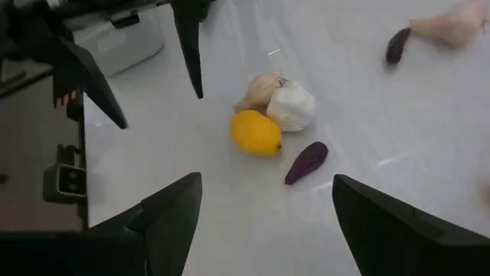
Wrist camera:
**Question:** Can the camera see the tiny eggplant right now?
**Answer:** yep

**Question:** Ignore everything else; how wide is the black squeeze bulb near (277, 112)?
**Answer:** black squeeze bulb not found

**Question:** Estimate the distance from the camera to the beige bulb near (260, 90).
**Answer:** about 301 mm

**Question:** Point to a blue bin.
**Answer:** not in this picture

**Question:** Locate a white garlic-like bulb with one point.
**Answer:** (292, 106)

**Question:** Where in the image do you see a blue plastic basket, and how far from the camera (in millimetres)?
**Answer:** no blue plastic basket in this image

